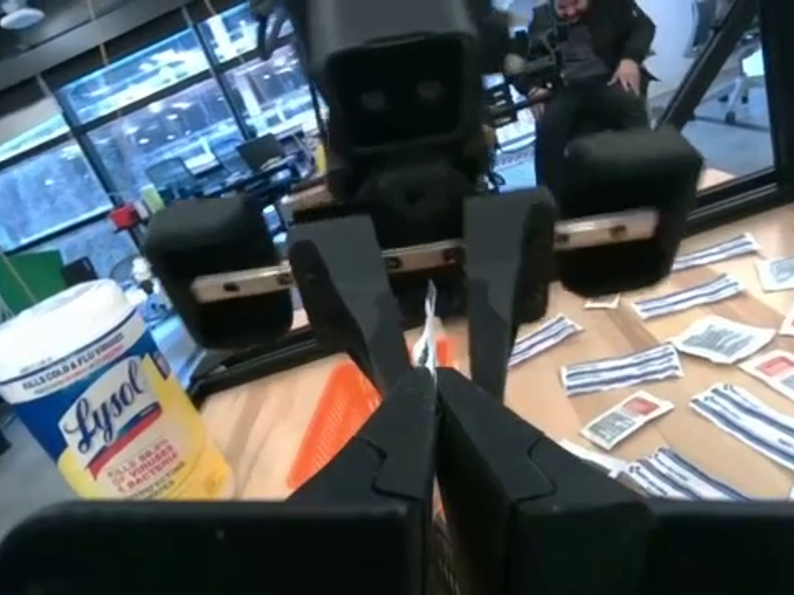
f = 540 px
**depth from camera for the blue-striped strip located at (x=700, y=405)
Answer in a sentence.**
The distance between the camera and the blue-striped strip located at (x=700, y=405) comes out to 14 inches.

**Lateral offset direction of the blue-striped strip located at (x=700, y=405) relative to the TCP: left or right? Answer in a sentence.**
From the hand's current position, the blue-striped strip located at (x=700, y=405) is to the right.

